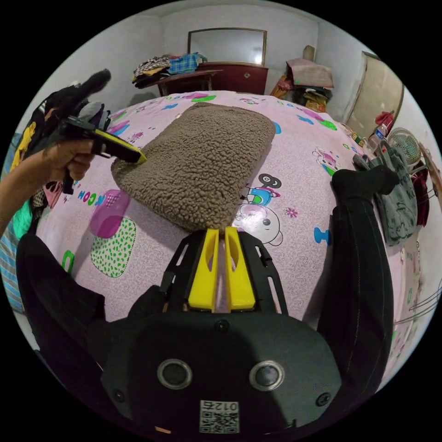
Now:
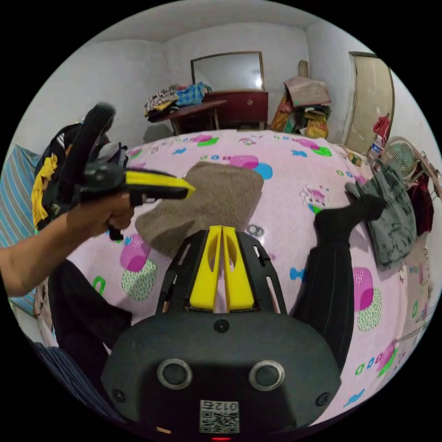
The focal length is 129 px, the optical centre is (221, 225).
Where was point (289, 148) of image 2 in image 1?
[295, 113]
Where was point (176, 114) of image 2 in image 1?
[166, 80]
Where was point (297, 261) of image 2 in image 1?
[320, 221]
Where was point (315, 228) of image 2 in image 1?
[333, 189]
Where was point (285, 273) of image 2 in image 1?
[309, 233]
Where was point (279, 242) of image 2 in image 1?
[299, 197]
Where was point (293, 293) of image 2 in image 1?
[320, 259]
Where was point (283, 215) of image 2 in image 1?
[299, 169]
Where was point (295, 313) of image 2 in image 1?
[326, 283]
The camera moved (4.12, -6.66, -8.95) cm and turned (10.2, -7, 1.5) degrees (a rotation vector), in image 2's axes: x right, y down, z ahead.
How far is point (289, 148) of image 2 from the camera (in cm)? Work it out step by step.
Same point in image 1: (295, 113)
Lens distortion: too large to triangulate
Estimated depth ~ 56.5 cm
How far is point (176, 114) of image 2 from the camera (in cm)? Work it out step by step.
Same point in image 1: (166, 80)
Lens distortion: too large to triangulate
Estimated depth ~ 132.2 cm
